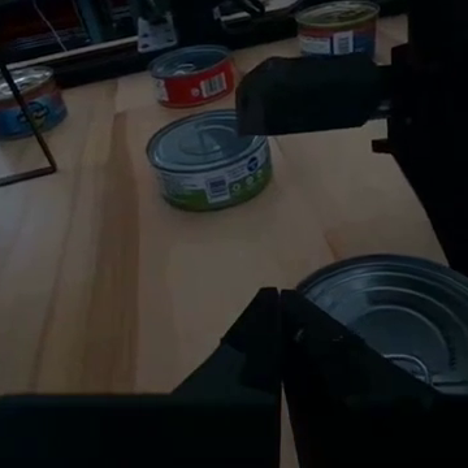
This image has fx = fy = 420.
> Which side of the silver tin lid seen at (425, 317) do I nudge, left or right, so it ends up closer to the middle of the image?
Right
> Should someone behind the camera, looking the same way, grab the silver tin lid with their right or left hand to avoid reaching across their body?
Right
